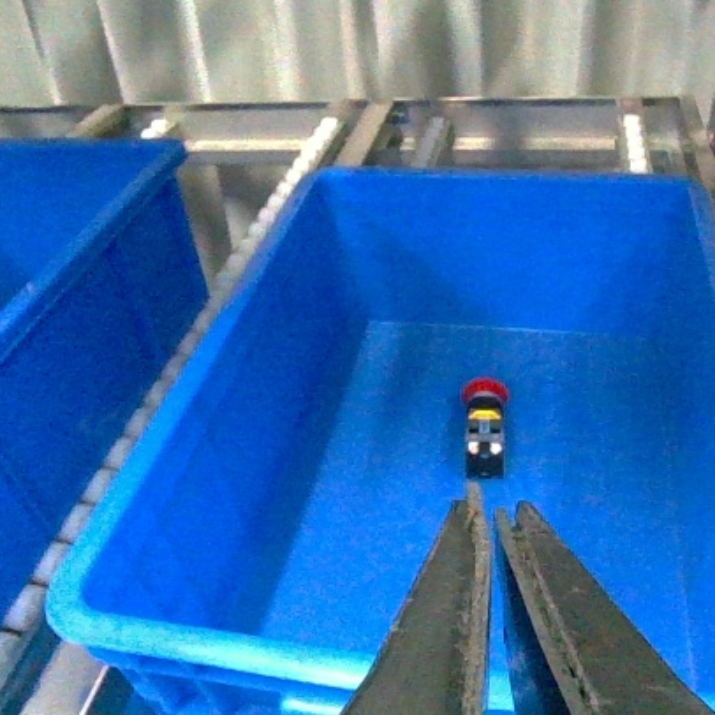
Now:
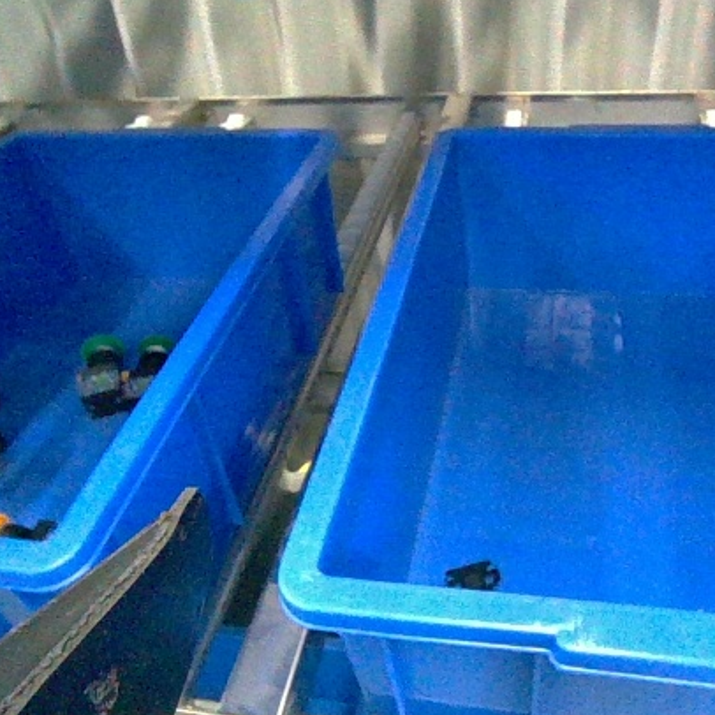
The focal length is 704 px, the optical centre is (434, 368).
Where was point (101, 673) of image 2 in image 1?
on the gripper
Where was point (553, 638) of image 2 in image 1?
hidden
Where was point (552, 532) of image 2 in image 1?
hidden
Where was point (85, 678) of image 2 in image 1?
on the gripper
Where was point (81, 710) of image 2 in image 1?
on the gripper
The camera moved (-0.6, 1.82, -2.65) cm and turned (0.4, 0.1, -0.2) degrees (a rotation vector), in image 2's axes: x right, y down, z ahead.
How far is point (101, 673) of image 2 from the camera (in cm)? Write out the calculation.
In image 1: it moves with the camera, so can't triangulate
Estimated depth ≈ 7.5 cm
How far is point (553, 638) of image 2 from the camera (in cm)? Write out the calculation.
In image 1: hidden, so can't triangulate
Estimated depth ≈ 26.4 cm
